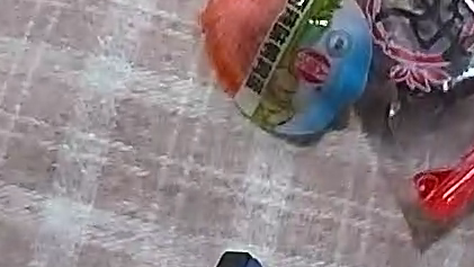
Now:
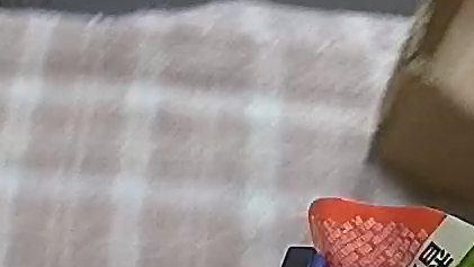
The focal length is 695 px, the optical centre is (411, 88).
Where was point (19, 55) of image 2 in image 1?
out of view
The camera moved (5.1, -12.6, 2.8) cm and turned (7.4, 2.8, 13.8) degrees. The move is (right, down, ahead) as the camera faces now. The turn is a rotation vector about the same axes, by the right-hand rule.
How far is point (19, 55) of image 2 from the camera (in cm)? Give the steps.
Same point in image 1: out of view, so can't triangulate
Estimated depth ~ 24.5 cm
